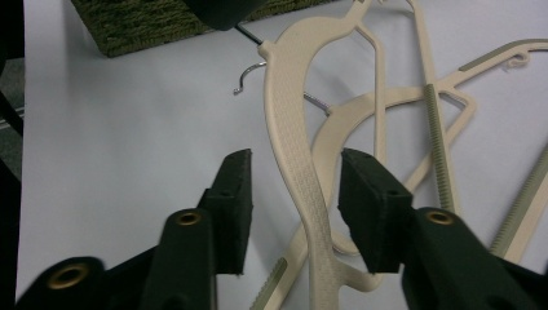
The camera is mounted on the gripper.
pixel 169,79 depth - 0.223 m
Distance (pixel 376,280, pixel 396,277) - 0.010 m
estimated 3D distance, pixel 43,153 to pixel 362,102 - 0.217 m
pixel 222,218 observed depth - 0.074 m
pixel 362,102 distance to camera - 0.200 m
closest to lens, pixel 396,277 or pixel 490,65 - pixel 396,277
